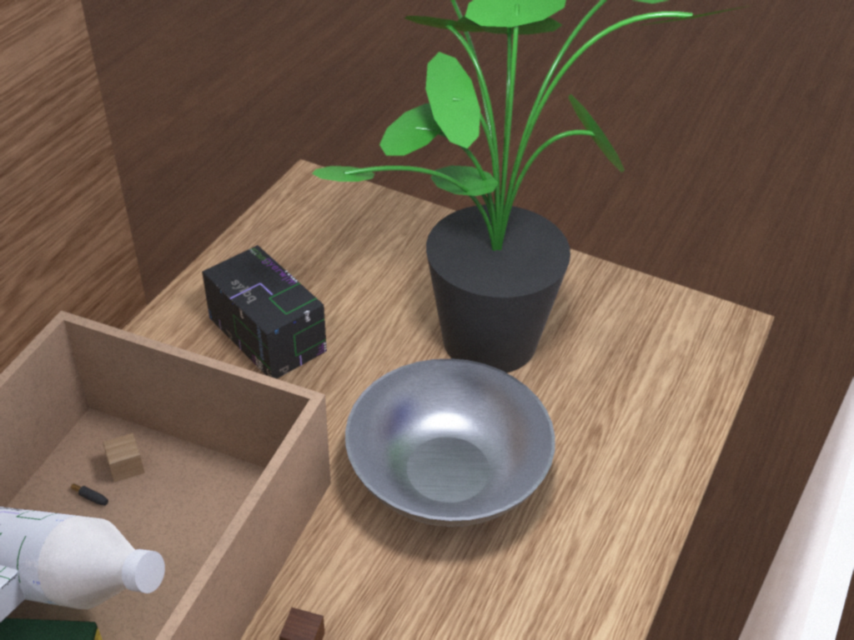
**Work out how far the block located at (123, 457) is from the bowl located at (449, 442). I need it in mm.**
approx. 296 millimeters

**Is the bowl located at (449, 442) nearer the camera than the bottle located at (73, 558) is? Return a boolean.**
false

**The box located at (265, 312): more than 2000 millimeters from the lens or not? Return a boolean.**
false

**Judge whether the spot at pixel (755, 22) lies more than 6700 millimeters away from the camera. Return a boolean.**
false

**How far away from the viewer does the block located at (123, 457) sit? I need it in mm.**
approx. 946 millimeters

